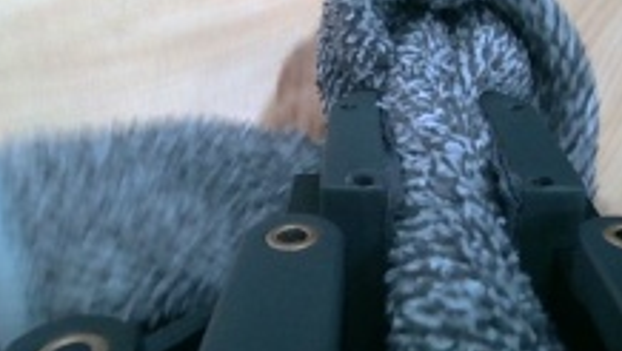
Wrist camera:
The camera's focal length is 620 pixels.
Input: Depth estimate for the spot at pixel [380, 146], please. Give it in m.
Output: 0.091 m
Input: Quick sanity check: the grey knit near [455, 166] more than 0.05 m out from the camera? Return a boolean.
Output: true
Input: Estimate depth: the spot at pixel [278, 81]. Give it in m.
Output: 0.251 m
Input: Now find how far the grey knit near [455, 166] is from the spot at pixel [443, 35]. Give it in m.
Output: 0.038 m
